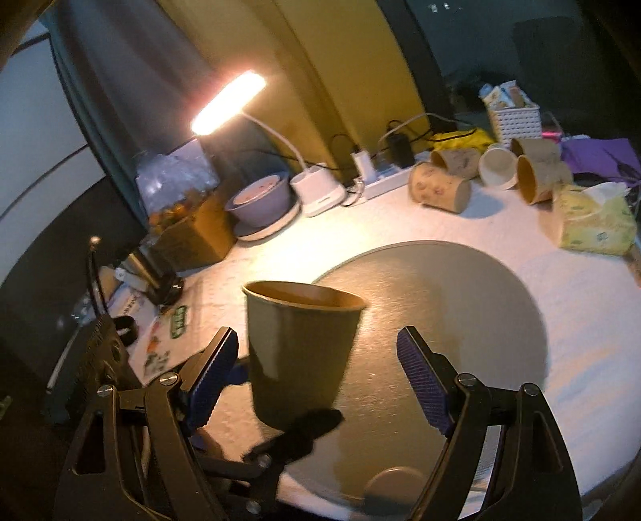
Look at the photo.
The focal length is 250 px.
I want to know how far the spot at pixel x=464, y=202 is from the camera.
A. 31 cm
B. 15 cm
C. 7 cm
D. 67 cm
A
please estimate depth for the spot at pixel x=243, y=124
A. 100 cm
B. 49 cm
B
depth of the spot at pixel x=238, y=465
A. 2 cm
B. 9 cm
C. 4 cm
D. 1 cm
B
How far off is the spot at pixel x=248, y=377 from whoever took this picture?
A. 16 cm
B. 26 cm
A
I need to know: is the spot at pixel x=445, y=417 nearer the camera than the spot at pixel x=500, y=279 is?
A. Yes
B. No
A
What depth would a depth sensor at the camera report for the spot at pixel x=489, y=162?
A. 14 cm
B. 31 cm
B
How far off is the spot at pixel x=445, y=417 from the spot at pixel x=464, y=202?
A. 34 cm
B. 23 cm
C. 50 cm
A
